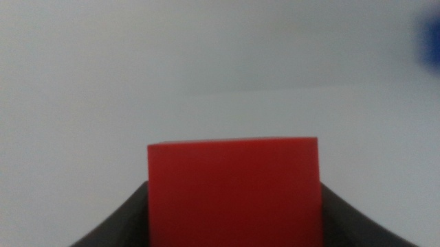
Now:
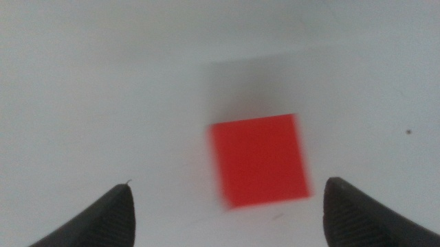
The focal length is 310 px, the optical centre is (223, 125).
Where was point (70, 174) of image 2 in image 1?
out of view
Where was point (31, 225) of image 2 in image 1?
out of view
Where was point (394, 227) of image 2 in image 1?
on the gripper
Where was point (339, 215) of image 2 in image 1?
on the gripper
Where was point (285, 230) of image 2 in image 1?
out of view
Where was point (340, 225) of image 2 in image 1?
on the gripper
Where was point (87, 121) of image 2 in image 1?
out of view
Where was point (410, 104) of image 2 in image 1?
out of view
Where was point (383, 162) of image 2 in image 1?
out of view
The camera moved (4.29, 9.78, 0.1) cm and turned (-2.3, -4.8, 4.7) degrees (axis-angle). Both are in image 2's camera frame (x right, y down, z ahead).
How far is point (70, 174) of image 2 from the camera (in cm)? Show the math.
Same point in image 1: out of view, so can't triangulate
Estimated depth ≈ 21.8 cm
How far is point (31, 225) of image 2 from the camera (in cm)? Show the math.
Same point in image 1: out of view, so can't triangulate
Estimated depth ≈ 21.4 cm
